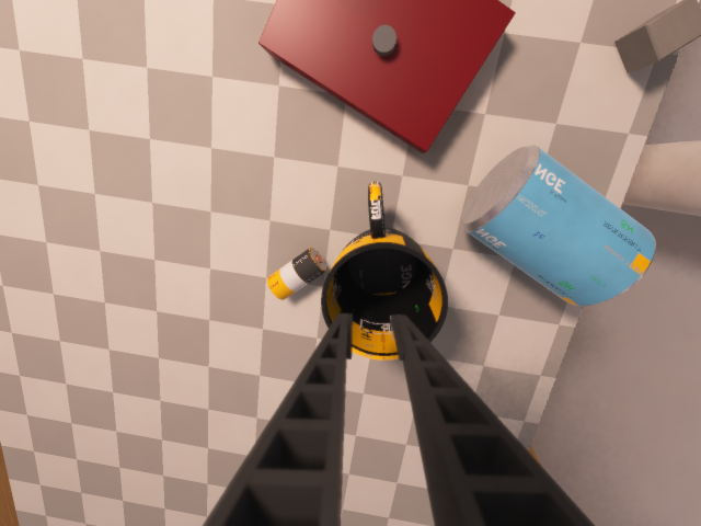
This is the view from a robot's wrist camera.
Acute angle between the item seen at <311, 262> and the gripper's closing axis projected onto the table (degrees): 37
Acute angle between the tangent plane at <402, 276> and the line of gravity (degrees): 90
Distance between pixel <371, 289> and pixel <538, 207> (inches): 6
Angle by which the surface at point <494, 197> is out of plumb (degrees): 1
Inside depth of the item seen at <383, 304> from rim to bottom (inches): 4
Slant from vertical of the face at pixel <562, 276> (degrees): 48
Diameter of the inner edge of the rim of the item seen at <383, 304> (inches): 3
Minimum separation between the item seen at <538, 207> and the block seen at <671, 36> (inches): 3
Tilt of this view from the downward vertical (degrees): 17
